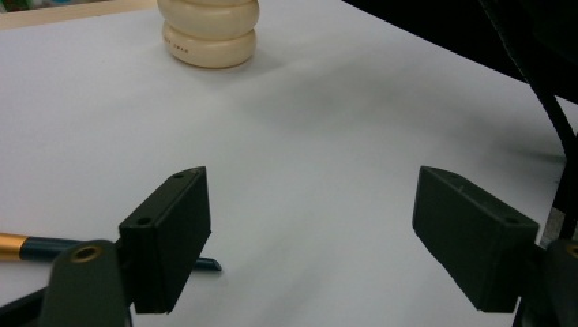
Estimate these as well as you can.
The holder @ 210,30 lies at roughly 11.1 inches from the camera.
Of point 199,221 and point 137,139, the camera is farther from point 137,139.
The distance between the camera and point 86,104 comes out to 9.8 inches.
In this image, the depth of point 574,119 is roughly 14.6 inches.
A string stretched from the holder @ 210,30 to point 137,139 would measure 5.0 inches.
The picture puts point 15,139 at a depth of 8.3 inches.
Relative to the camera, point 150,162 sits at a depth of 8.6 inches.
